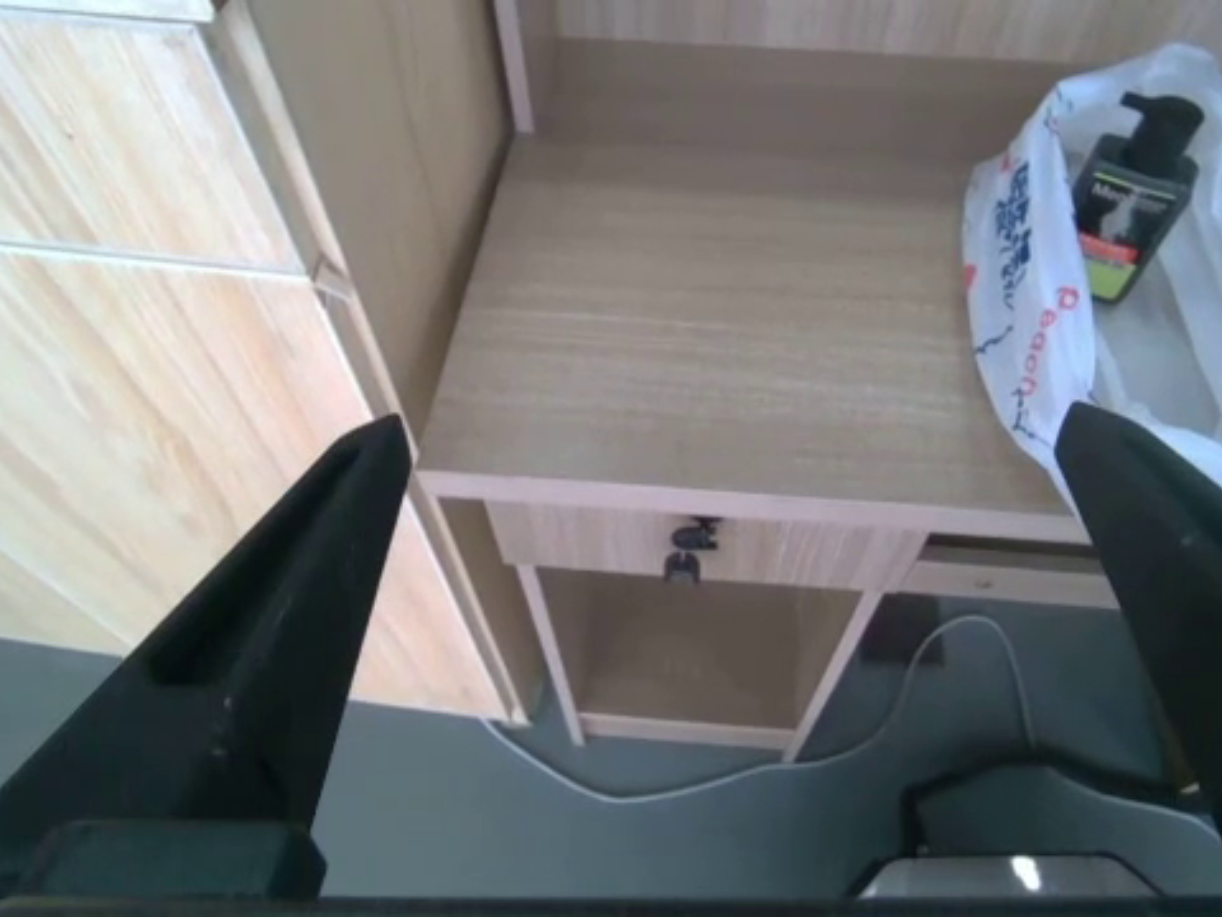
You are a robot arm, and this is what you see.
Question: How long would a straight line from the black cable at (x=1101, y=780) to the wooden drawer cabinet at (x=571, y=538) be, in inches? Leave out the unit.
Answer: 35.1

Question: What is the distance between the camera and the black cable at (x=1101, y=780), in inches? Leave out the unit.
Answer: 42.8

